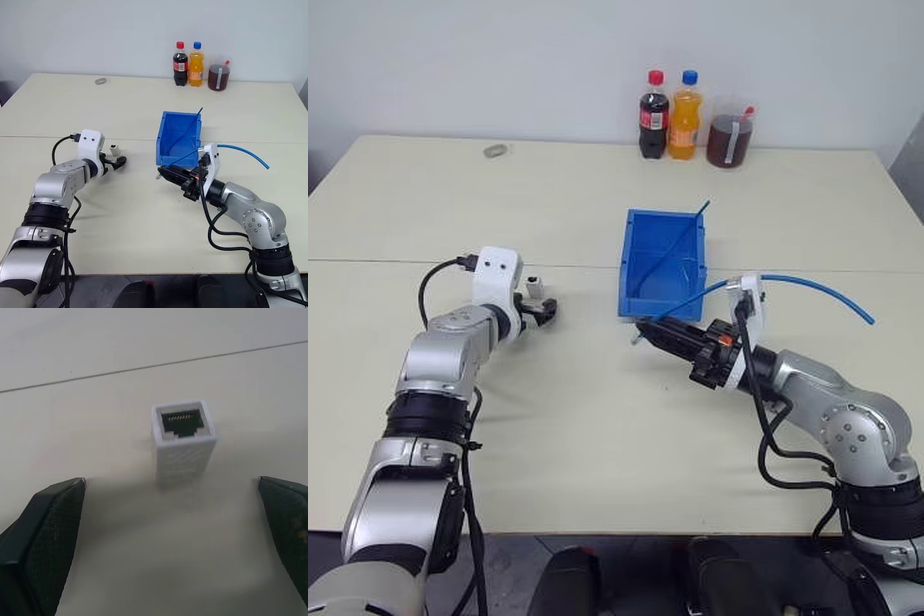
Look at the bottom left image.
Input: Tell me how wide the white coupler at (x=183, y=441) is. Answer in a sentence.
Output: The estimated width of the white coupler at (x=183, y=441) is 2.1 centimeters.
Input: Tell me the distance between the camera and the white coupler at (x=183, y=441). Answer in a sentence.
Output: Looking through the camera, the white coupler at (x=183, y=441) is about 8.3 centimeters away.
